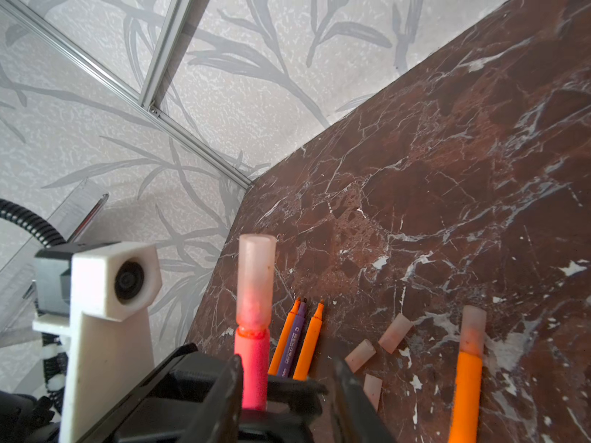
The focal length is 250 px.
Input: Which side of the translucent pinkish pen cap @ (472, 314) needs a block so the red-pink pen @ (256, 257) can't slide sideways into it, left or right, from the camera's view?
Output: Left
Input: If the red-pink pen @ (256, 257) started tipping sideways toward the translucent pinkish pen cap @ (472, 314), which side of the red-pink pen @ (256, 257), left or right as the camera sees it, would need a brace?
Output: Right
